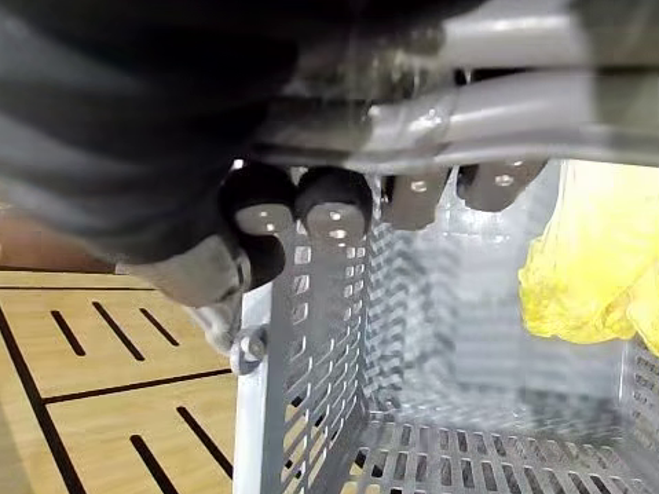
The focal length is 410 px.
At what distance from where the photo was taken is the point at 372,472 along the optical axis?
0.877 ft

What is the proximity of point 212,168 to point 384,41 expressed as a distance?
0.106 ft

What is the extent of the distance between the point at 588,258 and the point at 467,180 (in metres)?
0.254

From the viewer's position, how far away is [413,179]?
0.276ft

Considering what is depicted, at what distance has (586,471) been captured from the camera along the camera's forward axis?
0.269 metres

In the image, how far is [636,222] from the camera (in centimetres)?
27.2

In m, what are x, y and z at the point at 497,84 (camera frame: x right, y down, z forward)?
(0.025, -0.024, 0.063)

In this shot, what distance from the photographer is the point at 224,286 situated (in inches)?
3.76

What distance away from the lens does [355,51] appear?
6.3 cm

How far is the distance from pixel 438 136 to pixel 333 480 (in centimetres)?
24.3

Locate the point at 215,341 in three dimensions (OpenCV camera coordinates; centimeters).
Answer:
(-3.9, 3.3, 14.6)

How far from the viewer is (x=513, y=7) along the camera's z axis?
5.5cm

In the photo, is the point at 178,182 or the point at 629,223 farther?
the point at 629,223

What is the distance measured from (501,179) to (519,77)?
26mm

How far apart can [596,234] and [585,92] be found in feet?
0.900

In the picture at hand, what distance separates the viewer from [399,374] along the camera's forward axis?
34.1 cm

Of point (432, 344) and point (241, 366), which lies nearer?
point (241, 366)

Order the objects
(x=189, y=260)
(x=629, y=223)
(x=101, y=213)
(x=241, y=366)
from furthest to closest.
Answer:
(x=629, y=223), (x=241, y=366), (x=189, y=260), (x=101, y=213)

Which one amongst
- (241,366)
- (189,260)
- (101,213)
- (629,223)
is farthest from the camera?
(629,223)

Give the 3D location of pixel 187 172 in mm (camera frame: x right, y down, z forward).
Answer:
(-21, -11, 62)

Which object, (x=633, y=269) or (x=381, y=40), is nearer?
(x=381, y=40)

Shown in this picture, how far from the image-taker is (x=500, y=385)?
32.3 centimetres

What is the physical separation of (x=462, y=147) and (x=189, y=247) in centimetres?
5.2
